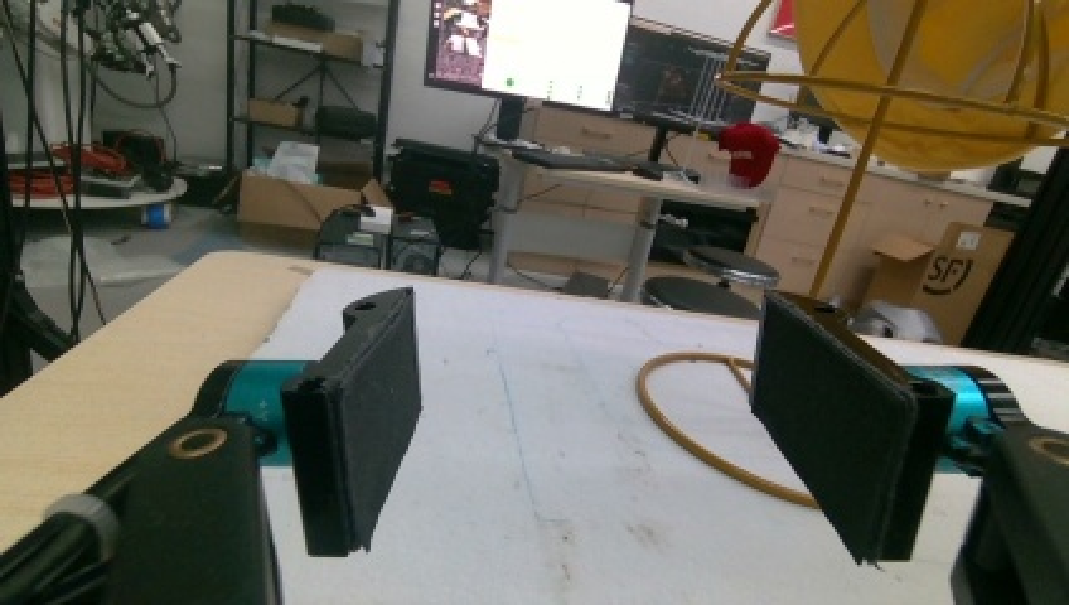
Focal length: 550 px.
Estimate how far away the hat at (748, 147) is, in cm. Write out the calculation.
True span ≈ 19.4 cm
Endpoints: (748, 124), (748, 187)
Apparent span = 187 - 124 = 63 px
Depth = focal length × true span / apparent span = 550 × 19.4 / 63 = 169.4 cm
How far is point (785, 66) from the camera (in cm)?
302.5
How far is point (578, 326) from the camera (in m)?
0.42
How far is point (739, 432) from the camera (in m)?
0.31
